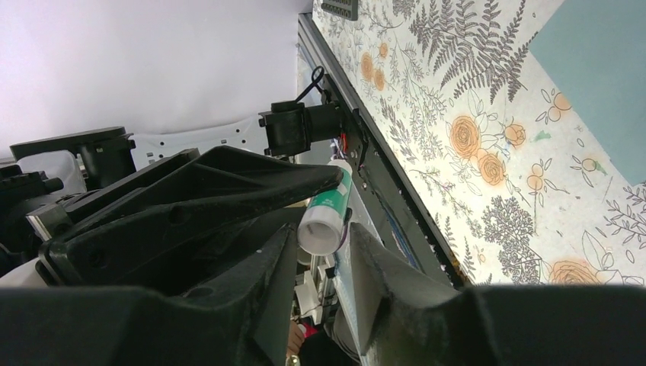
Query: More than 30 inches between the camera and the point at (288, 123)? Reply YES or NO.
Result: NO.
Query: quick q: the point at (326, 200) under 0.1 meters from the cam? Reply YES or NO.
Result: NO.
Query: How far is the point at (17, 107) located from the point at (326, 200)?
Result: Approx. 862 millimeters.
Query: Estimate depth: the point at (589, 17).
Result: Approx. 184 millimeters.
